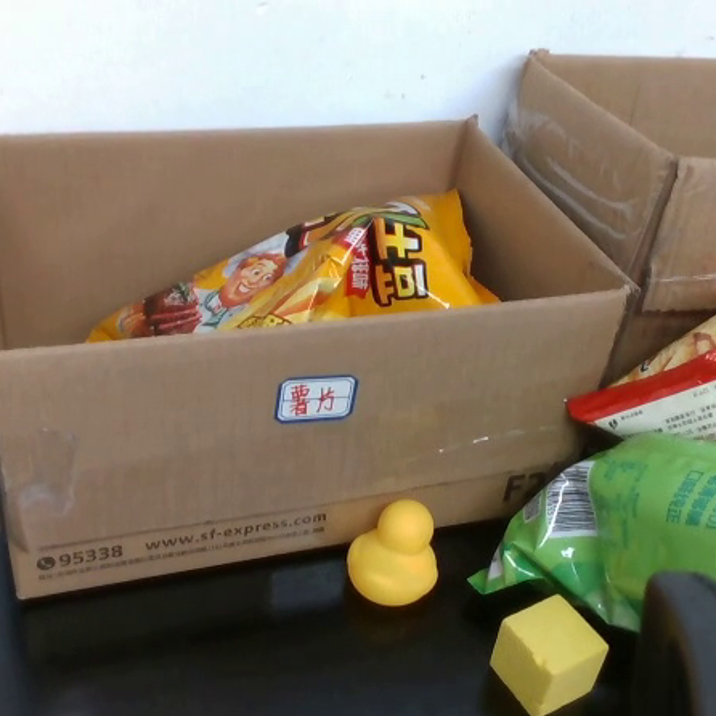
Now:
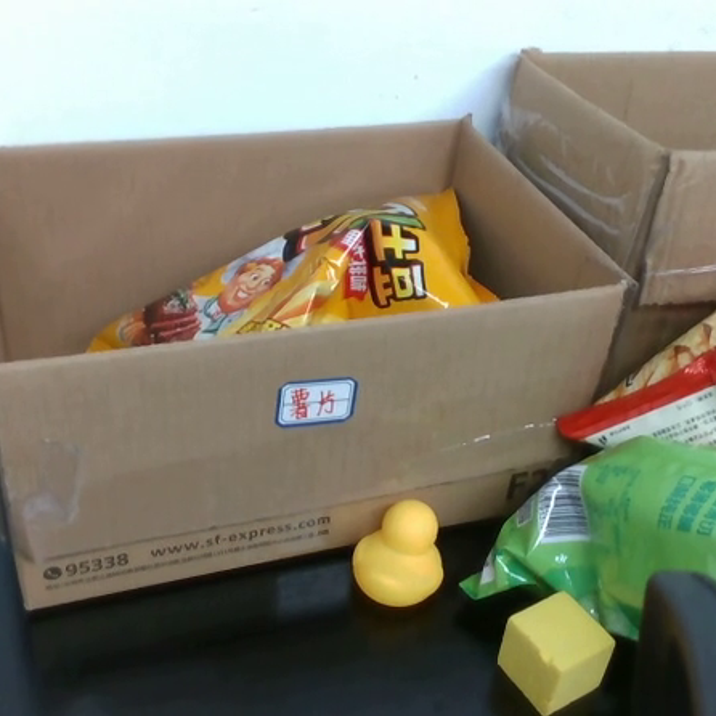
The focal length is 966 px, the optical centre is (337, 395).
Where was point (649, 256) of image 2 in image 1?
[654, 261]
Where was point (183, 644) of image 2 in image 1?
[176, 638]
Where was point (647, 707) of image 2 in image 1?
on the gripper
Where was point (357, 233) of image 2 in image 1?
[360, 231]
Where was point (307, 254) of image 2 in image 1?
[309, 250]
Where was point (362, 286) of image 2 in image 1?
[363, 284]
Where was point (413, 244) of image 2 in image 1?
[416, 244]
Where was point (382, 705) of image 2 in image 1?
[374, 704]
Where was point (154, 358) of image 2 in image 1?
[155, 350]
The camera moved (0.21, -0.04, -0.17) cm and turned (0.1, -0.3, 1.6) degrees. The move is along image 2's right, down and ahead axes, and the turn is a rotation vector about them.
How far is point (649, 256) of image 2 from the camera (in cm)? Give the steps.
Same point in image 1: (654, 261)
Lens distortion: small
Corrected for the turn = (654, 261) rotated by (-0.1, 0.3, -1.6) degrees = (656, 254)
Disparity in x = 656 − 649 = 7 px, too small to triangulate
Estimated depth ≈ 51.8 cm
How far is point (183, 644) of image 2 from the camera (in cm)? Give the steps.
Same point in image 1: (176, 638)
Lens distortion: small
Corrected for the turn = (176, 638) rotated by (-0.1, 0.3, -1.6) degrees = (188, 644)
Disparity in x = 188 − 183 = 5 px, too small to triangulate
Estimated depth ≈ 47.6 cm
